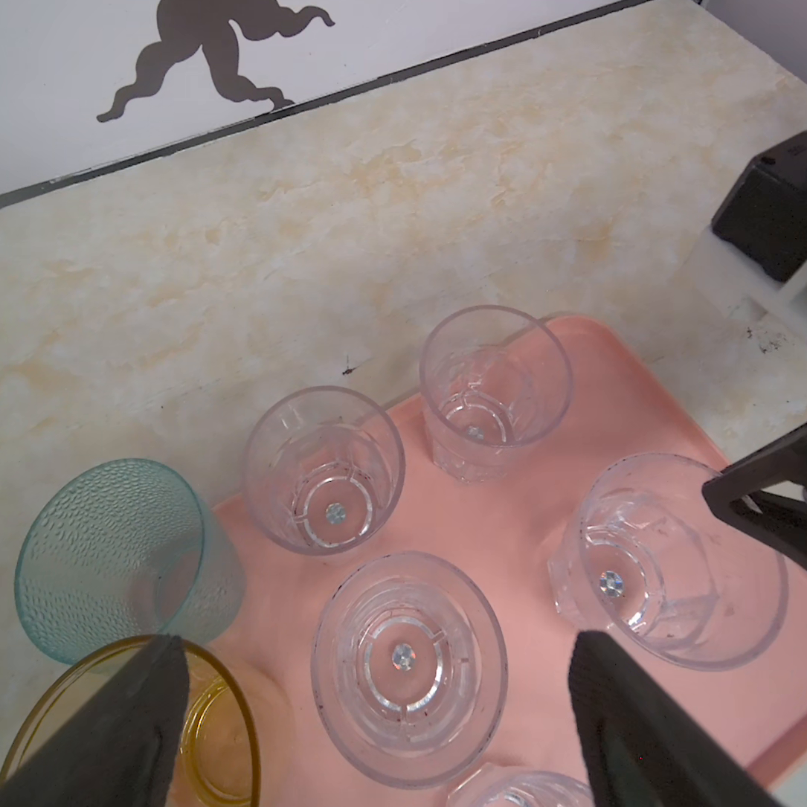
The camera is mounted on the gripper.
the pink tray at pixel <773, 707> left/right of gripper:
right
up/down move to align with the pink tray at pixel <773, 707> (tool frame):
down 7.4 in
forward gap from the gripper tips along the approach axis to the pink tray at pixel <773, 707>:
4.2 in
